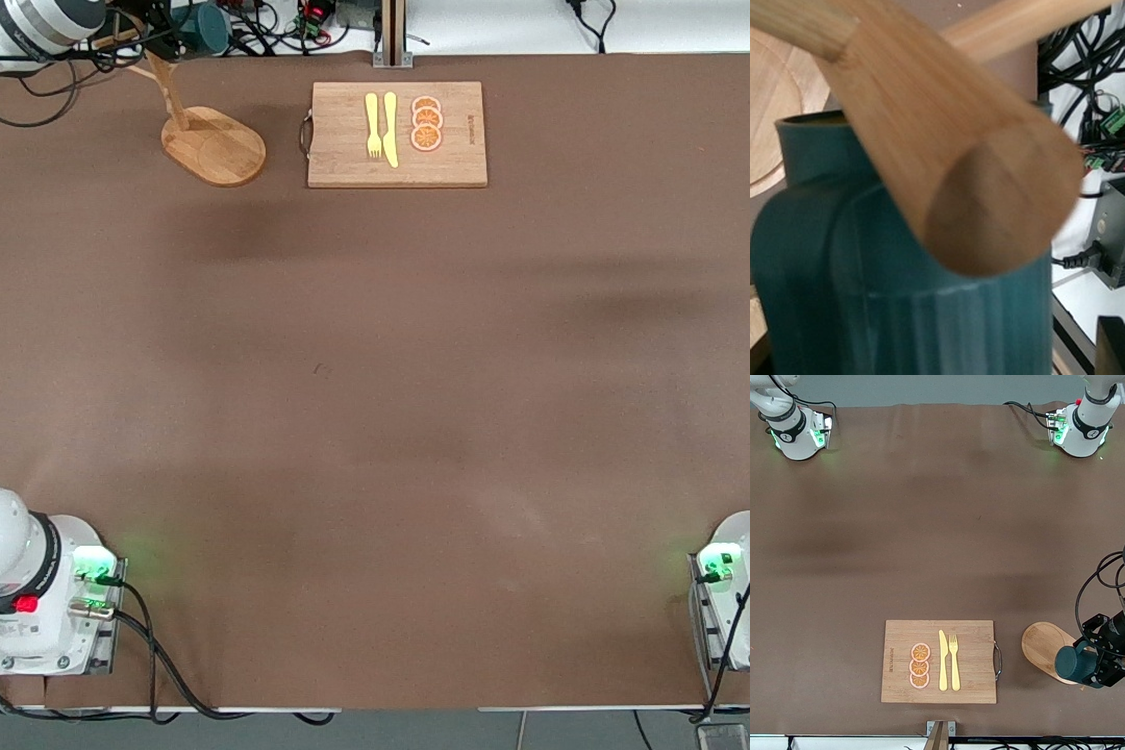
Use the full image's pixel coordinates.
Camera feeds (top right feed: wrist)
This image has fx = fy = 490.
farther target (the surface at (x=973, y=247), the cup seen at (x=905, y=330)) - The cup seen at (x=905, y=330)
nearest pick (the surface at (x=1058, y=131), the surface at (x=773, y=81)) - The surface at (x=1058, y=131)
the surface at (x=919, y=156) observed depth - 6.7 cm
